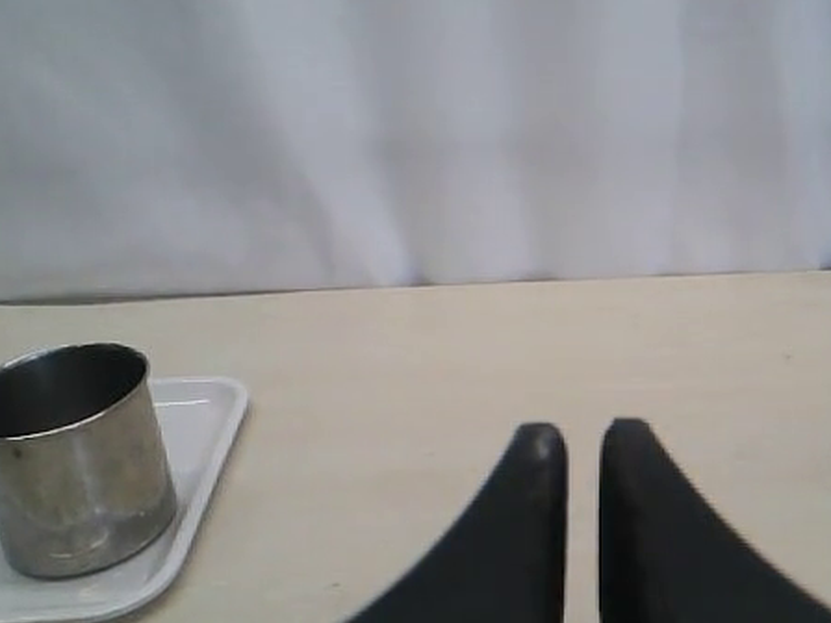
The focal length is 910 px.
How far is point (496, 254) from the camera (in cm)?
71.5
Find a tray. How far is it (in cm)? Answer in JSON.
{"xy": [203, 408], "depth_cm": 55.2}
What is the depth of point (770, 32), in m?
0.653
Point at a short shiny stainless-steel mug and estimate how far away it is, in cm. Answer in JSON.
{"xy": [62, 436], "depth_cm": 39.7}
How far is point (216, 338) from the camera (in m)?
0.647
